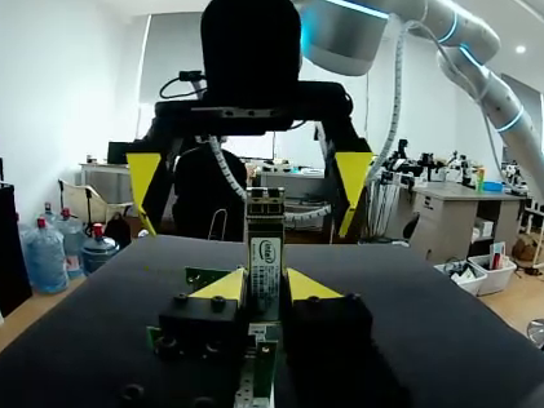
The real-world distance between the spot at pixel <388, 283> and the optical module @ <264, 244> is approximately 45.0 centimeters.
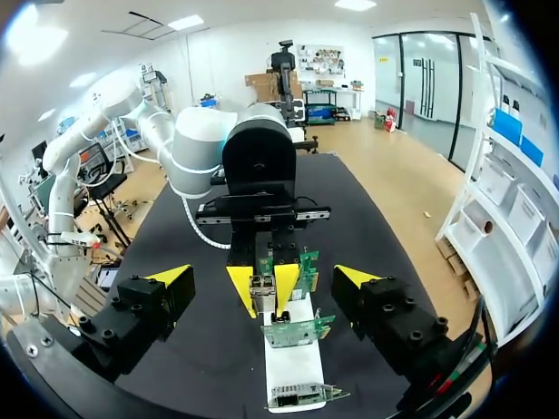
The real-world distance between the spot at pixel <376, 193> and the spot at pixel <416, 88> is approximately 302.1 centimeters.
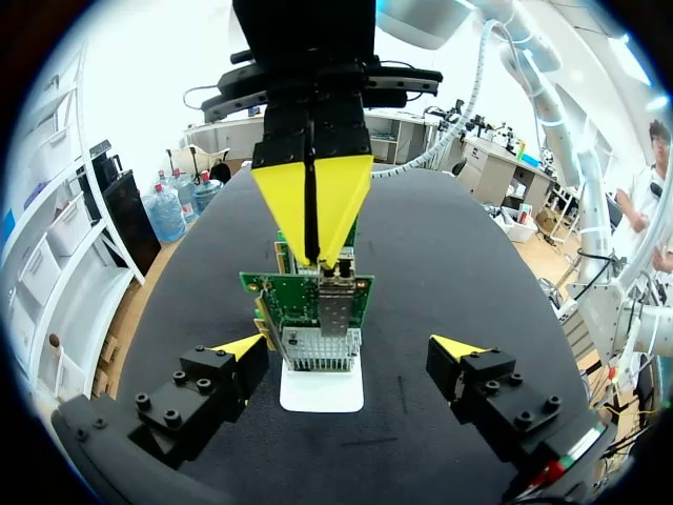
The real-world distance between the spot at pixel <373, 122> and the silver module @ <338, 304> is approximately 289.9 centimeters.
